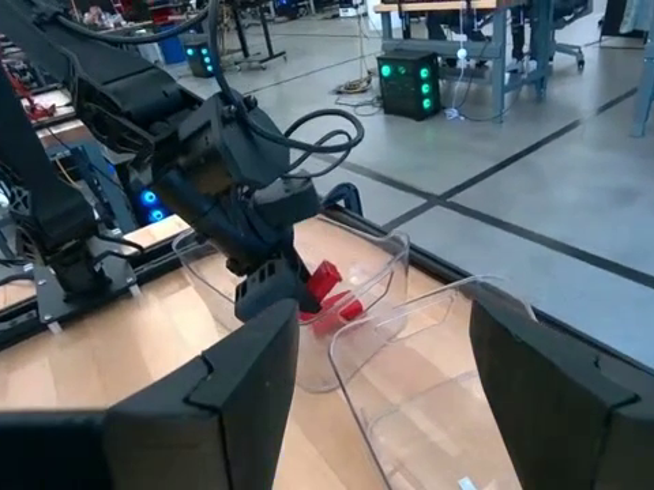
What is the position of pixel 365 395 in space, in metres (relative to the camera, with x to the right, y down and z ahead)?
(0.039, 0.147, 0.432)

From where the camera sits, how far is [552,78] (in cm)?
393.5

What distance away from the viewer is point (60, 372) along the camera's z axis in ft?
1.77

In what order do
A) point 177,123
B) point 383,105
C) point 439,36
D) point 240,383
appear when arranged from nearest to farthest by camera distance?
point 240,383, point 177,123, point 439,36, point 383,105

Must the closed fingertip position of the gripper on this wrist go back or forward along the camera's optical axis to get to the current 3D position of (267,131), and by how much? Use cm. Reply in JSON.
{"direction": "forward", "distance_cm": 24.0}

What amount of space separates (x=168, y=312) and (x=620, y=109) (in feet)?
11.87

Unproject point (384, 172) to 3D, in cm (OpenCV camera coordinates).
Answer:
(38.9, -48.4, 292.7)

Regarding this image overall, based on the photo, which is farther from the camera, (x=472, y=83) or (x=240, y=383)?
(x=472, y=83)

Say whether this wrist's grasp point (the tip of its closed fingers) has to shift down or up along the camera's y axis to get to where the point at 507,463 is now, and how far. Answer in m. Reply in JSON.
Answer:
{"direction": "down", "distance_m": 0.160}

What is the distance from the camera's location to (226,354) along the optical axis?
0.07 meters

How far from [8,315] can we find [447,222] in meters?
1.98

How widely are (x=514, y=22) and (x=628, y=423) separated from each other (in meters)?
4.05

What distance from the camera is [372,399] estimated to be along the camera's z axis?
0.43 meters

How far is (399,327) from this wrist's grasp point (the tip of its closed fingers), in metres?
0.40

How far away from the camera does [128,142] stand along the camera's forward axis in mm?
354

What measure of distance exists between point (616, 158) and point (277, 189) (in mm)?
2806

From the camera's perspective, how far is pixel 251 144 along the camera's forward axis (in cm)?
33.7

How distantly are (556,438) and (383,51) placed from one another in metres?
3.99

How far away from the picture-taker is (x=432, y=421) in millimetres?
395

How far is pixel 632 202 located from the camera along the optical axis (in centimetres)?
213.6

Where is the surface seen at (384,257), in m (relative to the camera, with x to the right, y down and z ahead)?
(0.081, 0.018, 0.613)

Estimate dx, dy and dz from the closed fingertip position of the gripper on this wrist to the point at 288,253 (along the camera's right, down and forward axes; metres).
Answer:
(-0.052, -0.009, 0.319)

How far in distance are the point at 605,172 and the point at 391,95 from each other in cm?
187.1

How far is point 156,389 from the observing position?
2.53 inches

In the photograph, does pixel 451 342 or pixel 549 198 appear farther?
pixel 549 198

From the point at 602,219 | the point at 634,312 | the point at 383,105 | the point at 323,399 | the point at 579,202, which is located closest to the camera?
the point at 323,399
